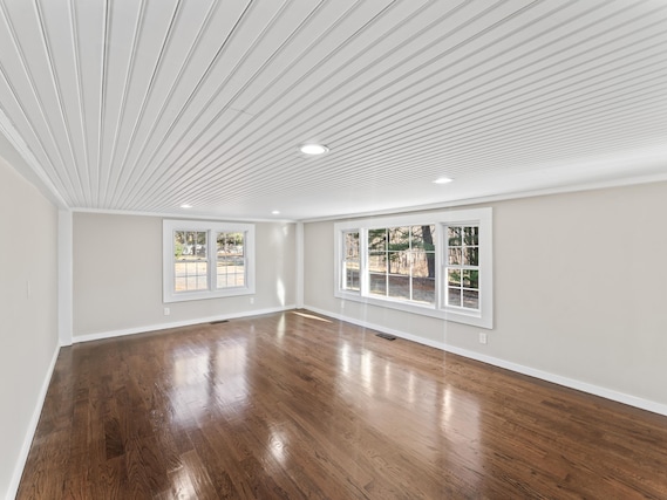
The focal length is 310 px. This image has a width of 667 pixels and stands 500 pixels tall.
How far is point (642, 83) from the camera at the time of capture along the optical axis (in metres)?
1.26

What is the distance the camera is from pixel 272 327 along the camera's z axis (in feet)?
19.5

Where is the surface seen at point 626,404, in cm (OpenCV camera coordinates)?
(287, 152, 307)

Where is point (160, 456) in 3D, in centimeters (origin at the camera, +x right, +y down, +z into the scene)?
(-126, 150, 227)

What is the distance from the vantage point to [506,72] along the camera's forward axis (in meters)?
1.17

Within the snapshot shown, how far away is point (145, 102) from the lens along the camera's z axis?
137 cm

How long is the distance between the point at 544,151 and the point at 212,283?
19.5 feet

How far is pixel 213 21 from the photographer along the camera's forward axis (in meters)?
0.88

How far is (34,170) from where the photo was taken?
91.9 inches

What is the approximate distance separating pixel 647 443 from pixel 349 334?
12.3 feet

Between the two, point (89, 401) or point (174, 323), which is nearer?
point (89, 401)

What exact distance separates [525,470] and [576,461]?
42cm

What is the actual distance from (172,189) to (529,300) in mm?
4317

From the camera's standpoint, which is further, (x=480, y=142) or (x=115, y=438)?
(x=115, y=438)

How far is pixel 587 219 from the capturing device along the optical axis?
335 centimetres

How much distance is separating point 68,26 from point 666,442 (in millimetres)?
4291

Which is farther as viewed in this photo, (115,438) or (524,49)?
(115,438)

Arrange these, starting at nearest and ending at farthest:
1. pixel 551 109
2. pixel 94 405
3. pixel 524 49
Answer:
pixel 524 49, pixel 551 109, pixel 94 405

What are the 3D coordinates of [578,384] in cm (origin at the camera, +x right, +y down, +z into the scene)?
(265, 146, 339)

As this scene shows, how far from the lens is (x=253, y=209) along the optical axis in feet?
16.9

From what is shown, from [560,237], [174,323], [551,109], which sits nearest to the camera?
[551,109]

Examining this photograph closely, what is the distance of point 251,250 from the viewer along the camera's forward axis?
271 inches

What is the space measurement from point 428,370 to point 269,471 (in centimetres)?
240
